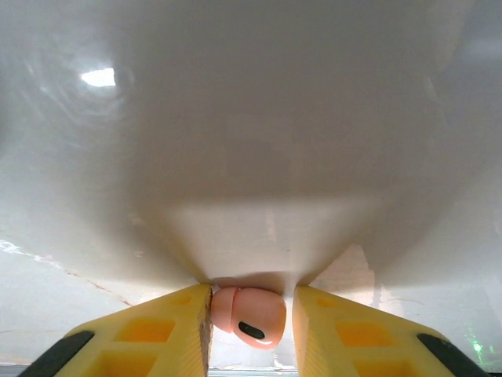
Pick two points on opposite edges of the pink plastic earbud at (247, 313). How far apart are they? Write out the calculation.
Actual size ~ 1.3 cm
Opposite edges: (243, 339), (253, 288)
Size in pixels = sqrt((253 - 243)**2 + (339 - 288)**2) = 52 px
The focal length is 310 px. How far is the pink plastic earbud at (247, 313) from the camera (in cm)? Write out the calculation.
Distance = focal length * actual size / size in pixels = 310 * 1.3 / 52 = 7.8 cm
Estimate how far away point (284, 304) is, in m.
0.087
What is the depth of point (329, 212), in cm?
6.1
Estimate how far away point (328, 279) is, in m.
0.086
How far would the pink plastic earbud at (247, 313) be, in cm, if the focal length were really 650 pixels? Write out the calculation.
Distance = focal length * actual size / size in pixels = 650 * 1.3 / 52 = 16.2 cm
